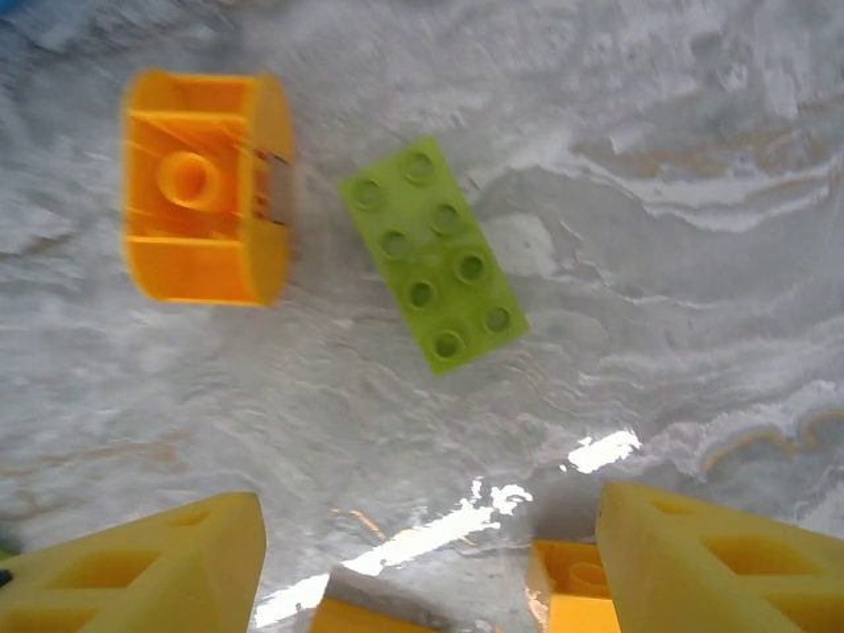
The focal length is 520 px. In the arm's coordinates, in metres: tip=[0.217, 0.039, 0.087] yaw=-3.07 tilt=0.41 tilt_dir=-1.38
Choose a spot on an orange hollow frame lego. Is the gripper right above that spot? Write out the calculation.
Orange hollow frame lego: at (209, 157)
Going straight down, the gripper lands at: (440, 416)
Gap right in the picture ≈ -0.059 m
Gap up in the picture ≈ 0.077 m
Picture right, in the arm's axes = (cos(yaw), sin(yaw)) = (cos(-3.07), sin(-3.07)) = (-0.997, -0.072)
Picture up, in the arm's axes = (-sin(yaw), cos(yaw)) = (0.072, -0.997)
Move = gap right × picture right + gap up × picture up = -0.059 × (-0.997, -0.072) + 0.077 × (0.072, -0.997) = (0.064, -0.073) m
New position = tip + move = (0.217, 0.039) + (0.064, -0.073) = (0.281, -0.034) m
Length of the move = √(0.064² + (-0.073)²) = 0.097 m
Lined up (within 0.02 m)? 0.097 ≥ 0.02, so no
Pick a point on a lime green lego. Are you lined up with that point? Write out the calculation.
Lime green lego: at (412, 214)
Going straight down, the gripper lands at: (440, 416)
Gap right in the picture ≈ -0.007 m
Gap up in the picture ≈ 0.063 m
Picture right, in the arm's axes = (cos(yaw), sin(yaw)) = (cos(-3.07), sin(-3.07)) = (-0.997, -0.072)
Picture up, in the arm's axes = (-sin(yaw), cos(yaw)) = (0.072, -0.997)
Move = gap right × picture right + gap up × picture up = -0.007 × (-0.997, -0.072) + 0.063 × (0.072, -0.997) = (0.012, -0.062) m
New position = tip + move = (0.217, 0.039) + (0.012, -0.062) = (0.229, -0.023) m
Length of the move = √(0.012² + (-0.062)²) = 0.063 m
Lined up (within 0.02 m)? 0.063 ≥ 0.02, so no
